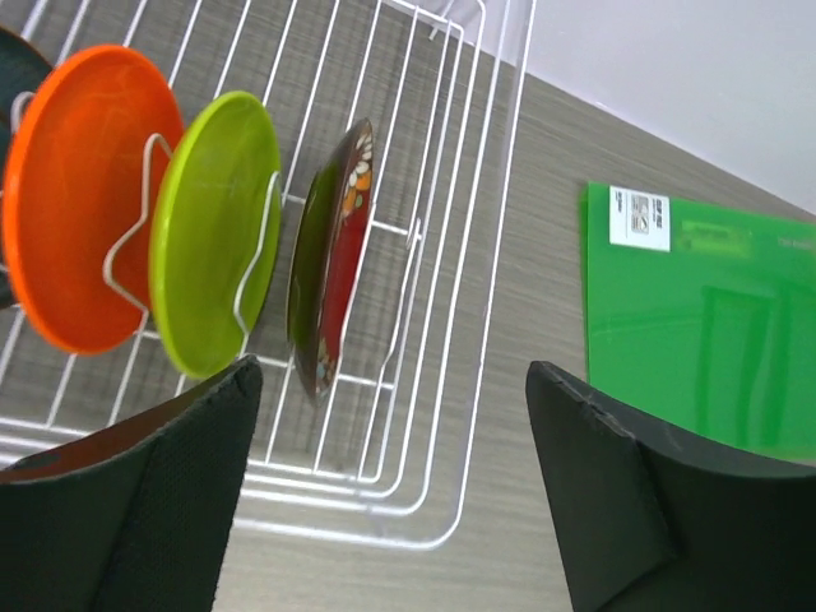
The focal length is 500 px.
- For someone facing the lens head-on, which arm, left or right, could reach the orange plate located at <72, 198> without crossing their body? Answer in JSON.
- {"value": "right"}
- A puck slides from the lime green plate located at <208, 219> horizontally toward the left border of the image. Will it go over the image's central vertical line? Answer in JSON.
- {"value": "no"}
